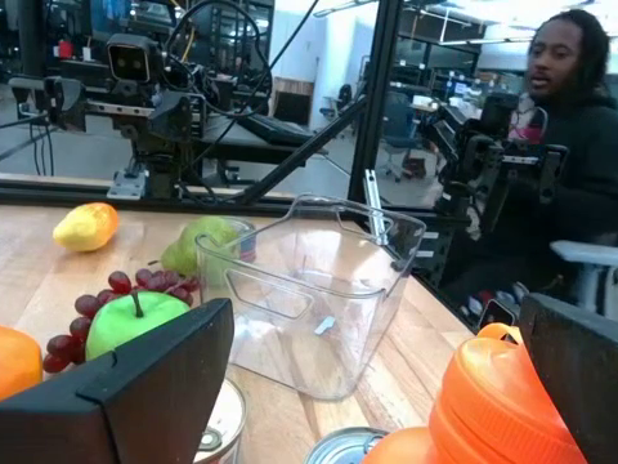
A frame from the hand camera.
For the TCP to aim directly at the green apple at pixel column 143, row 309, the required in-plane correction is 5.9 inches to the left and 3.8 inches down.
The forward distance from the fingertips along the approach axis to the green apple at pixel column 143, row 309 is 6.6 inches.
